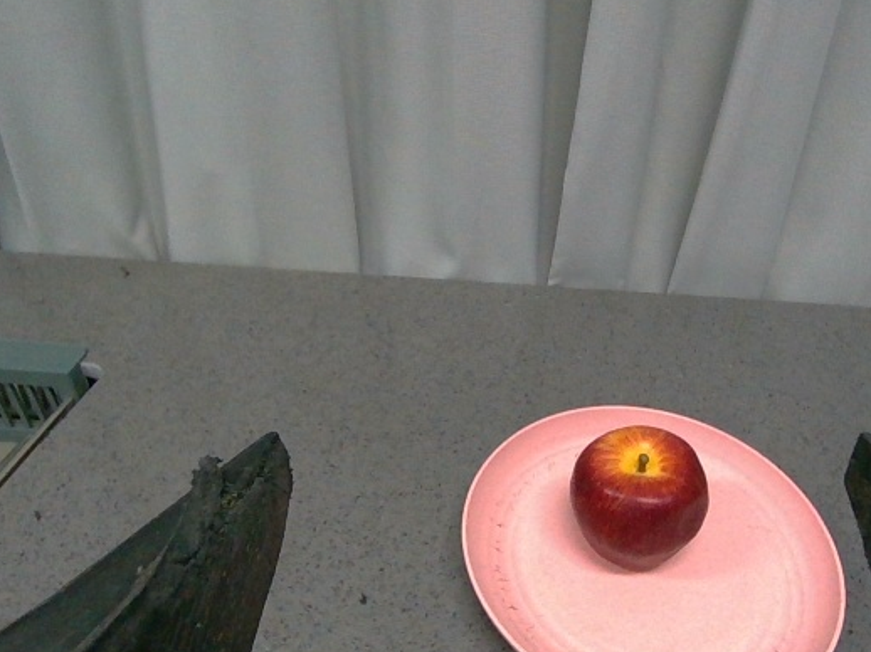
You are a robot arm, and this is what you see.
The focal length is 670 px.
(1) Gripper needs to go left or right to reach the plate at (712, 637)?
Solution: Right.
(2) How far ahead along the tool axis is the apple from the TCP?
Solution: 20 cm.
(3) how far forward must the claw go to be level with the plate
Solution: 16 cm.
(4) Compute the lateral displacement of the apple from the center of the fingertips.
Solution: 7 cm to the right.
(5) How much higher or lower than the tool line is the apple, as seen by the wrist camera?
Solution: 20 cm down.
